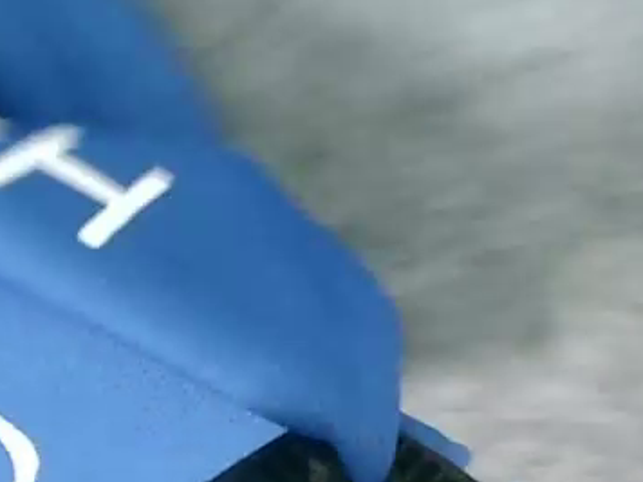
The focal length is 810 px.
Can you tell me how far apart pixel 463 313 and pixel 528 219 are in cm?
2.6

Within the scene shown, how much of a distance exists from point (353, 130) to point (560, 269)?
0.05m

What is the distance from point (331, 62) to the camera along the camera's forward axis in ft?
0.54

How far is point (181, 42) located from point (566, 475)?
13.0 centimetres

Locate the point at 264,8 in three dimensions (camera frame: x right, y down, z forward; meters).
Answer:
(-0.011, -0.044, 0.163)

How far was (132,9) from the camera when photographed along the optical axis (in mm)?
161

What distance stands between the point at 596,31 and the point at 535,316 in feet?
0.20

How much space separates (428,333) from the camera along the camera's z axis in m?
0.18

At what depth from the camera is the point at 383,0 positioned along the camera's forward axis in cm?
16.0

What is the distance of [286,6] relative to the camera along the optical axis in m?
0.16

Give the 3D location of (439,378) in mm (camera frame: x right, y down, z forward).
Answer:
(27, 32, 185)

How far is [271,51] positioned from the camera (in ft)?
0.54

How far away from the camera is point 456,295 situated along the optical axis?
7.00 inches

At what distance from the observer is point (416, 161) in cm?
17.0

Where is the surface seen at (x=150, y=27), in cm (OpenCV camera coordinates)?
(-3.2, -4.0, 16.3)

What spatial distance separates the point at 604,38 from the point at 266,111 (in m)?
0.07

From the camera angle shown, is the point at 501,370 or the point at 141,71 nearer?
the point at 141,71

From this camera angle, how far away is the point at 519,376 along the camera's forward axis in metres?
0.18
